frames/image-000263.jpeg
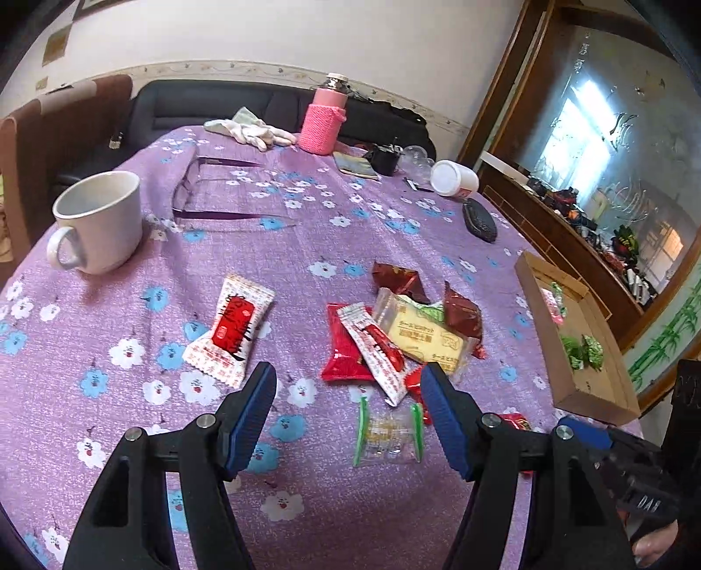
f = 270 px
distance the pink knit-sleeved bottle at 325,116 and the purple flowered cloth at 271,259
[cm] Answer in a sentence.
The distance separating the pink knit-sleeved bottle at 325,116 and the purple flowered cloth at 271,259 is roughly 40 centimeters.
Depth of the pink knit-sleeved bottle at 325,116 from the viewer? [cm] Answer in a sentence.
By my estimate, the pink knit-sleeved bottle at 325,116 is 46 centimeters from the camera.
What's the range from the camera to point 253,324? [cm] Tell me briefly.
Point 253,324 has a depth from the camera of 17 centimeters.
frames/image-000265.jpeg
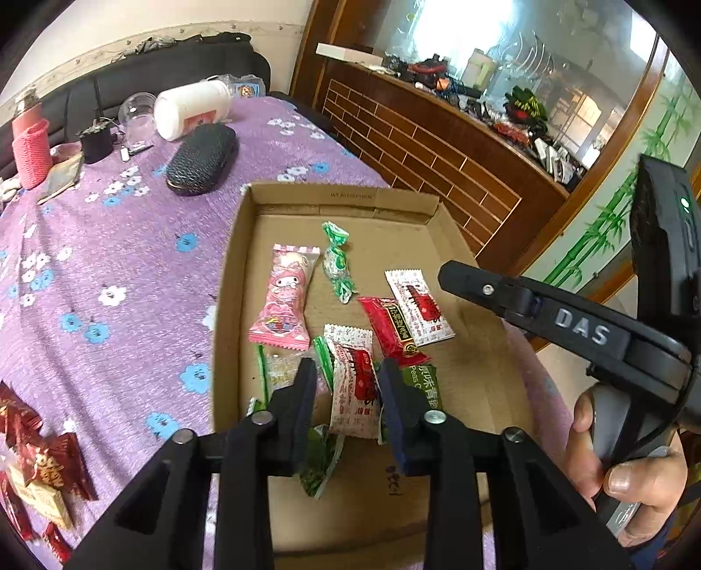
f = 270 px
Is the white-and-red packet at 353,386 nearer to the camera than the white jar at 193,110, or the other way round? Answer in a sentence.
Measured from the camera, the closer of the white jar at 193,110 and the white-and-red packet at 353,386 is the white-and-red packet.
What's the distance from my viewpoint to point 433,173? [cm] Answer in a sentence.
Relative to the camera, point 433,173 sits at a depth of 79 centimeters.
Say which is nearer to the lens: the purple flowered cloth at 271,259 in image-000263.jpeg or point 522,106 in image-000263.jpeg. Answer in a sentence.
Of the purple flowered cloth at 271,259 in image-000263.jpeg and point 522,106 in image-000263.jpeg, the camera is closer to the purple flowered cloth at 271,259 in image-000263.jpeg.
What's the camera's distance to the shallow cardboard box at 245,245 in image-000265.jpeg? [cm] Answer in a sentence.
Looking through the camera, the shallow cardboard box at 245,245 in image-000265.jpeg is about 22 centimeters away.
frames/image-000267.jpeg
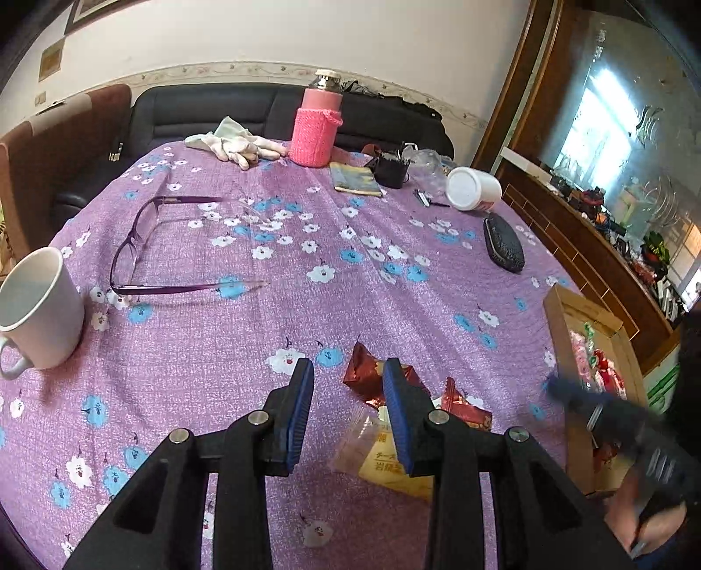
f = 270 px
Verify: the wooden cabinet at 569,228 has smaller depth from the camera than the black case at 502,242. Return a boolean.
false
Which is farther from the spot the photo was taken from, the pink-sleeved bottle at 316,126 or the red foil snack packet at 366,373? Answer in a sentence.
Between the red foil snack packet at 366,373 and the pink-sleeved bottle at 316,126, the one that lies farther from the camera is the pink-sleeved bottle.
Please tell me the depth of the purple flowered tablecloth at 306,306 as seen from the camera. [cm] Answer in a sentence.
Relative to the camera, the purple flowered tablecloth at 306,306 sits at a depth of 23 centimeters.
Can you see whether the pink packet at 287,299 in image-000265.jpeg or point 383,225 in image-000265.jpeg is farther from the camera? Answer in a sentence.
Of the pair the pink packet at 287,299 in image-000265.jpeg and point 383,225 in image-000265.jpeg, the one farther out is point 383,225 in image-000265.jpeg.
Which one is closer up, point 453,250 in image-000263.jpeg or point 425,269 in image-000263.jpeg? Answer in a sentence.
Point 453,250 in image-000263.jpeg and point 425,269 in image-000263.jpeg differ in depth, and the closer of them is point 425,269 in image-000263.jpeg.
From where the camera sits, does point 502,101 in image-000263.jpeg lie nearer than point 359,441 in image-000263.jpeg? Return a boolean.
false
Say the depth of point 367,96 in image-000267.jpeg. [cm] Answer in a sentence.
From where the picture was taken, point 367,96 in image-000267.jpeg is about 119 centimeters away.
